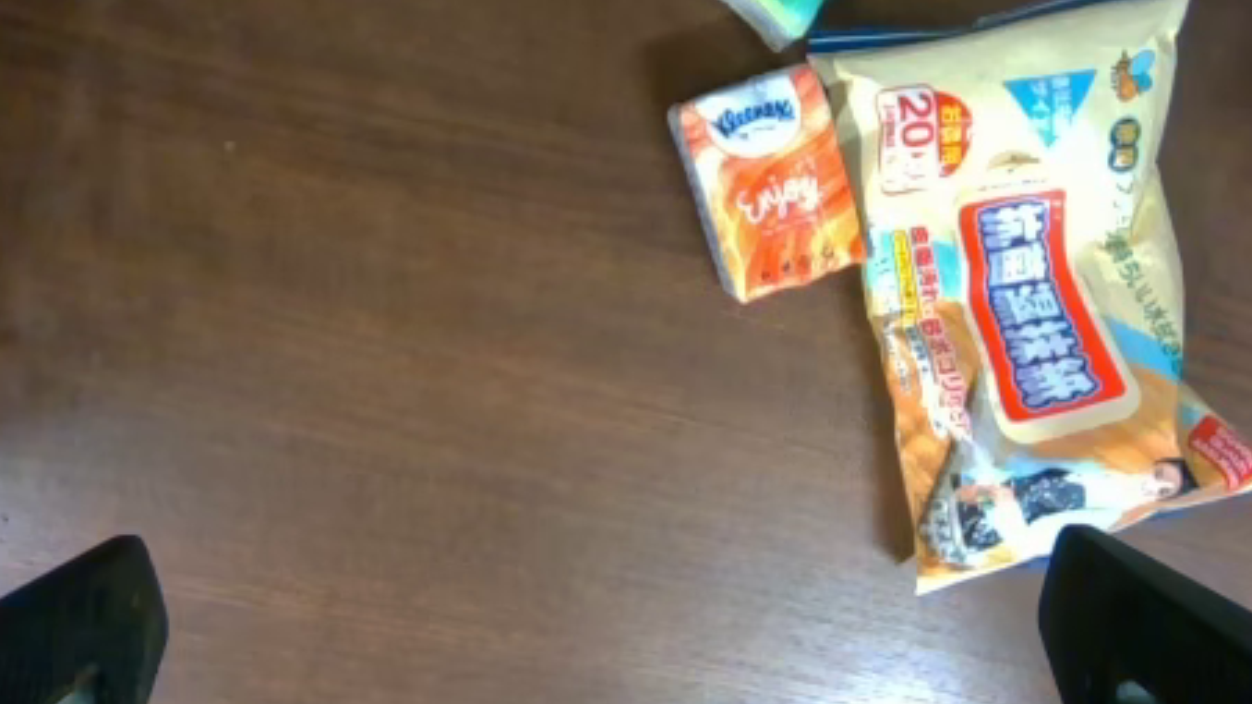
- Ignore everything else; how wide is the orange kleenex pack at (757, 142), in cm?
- 5.3 cm
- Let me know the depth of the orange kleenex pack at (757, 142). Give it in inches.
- 12.5 in
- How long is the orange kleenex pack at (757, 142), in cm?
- 7.6 cm
